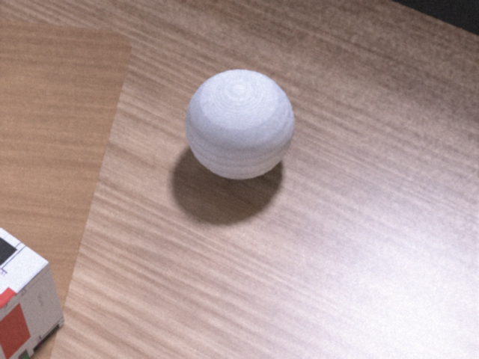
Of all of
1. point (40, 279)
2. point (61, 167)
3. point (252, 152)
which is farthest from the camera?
point (61, 167)

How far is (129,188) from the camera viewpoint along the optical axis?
0.663 metres

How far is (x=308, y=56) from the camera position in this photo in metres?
0.714

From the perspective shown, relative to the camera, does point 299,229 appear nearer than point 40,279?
No

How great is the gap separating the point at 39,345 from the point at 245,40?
222mm

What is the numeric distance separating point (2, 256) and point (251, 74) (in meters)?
0.158

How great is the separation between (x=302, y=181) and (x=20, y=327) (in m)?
0.172

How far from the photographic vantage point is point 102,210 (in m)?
0.655

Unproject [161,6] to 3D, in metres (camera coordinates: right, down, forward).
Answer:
(-0.046, -0.102, 0.740)

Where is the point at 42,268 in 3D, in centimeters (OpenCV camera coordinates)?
(-8.9, 4.1, 56.9)

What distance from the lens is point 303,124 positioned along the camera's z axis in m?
0.686

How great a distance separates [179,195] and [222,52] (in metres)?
0.102

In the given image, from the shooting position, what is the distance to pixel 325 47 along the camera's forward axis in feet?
2.356

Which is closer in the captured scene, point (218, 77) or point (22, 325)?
point (22, 325)

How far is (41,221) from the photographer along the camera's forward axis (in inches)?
25.66

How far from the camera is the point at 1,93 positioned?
2.306 ft

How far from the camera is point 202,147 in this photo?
634 millimetres

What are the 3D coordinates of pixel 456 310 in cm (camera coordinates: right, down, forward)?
(10.7, 6.4, 61.6)

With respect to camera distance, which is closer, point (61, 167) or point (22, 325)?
point (22, 325)

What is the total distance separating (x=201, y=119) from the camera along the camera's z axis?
630 mm

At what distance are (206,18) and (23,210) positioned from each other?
0.164 metres

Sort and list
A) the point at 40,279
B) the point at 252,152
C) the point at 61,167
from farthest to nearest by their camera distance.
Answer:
1. the point at 61,167
2. the point at 252,152
3. the point at 40,279

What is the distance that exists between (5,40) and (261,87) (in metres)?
0.178
